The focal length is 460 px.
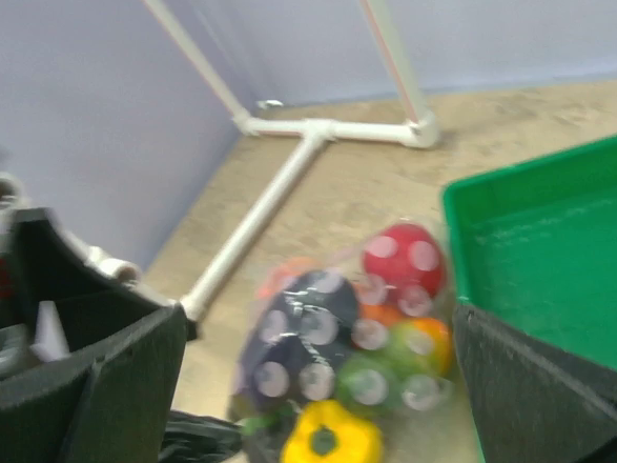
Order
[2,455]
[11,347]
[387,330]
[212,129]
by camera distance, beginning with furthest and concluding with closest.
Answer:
1. [212,129]
2. [387,330]
3. [11,347]
4. [2,455]

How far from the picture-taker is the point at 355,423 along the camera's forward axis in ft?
1.142

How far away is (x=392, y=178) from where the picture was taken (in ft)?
2.019

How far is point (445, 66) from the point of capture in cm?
68.3

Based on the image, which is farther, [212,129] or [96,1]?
[212,129]

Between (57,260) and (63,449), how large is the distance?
18.8cm

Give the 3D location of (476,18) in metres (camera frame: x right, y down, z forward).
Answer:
(0.224, -0.284, 0.601)

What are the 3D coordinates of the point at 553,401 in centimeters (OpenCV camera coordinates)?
(4.6, 3.2, 8.3)

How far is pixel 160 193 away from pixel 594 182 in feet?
2.110

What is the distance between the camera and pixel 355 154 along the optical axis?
2.248ft

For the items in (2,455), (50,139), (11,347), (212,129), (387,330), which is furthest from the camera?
(212,129)

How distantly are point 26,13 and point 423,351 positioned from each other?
2.176ft

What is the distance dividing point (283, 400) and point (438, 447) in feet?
0.475

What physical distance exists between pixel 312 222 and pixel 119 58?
0.402 metres

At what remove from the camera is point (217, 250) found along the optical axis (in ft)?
2.308

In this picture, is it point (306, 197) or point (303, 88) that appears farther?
point (303, 88)

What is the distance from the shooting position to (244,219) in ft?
2.360

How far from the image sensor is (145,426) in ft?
0.377

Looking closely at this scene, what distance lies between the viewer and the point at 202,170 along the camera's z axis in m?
0.849

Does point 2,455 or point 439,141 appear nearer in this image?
point 2,455

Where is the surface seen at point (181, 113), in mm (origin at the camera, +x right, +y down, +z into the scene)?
(-221, -206, 807)

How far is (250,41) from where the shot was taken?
0.828 m

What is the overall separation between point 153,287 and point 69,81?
32.5 cm
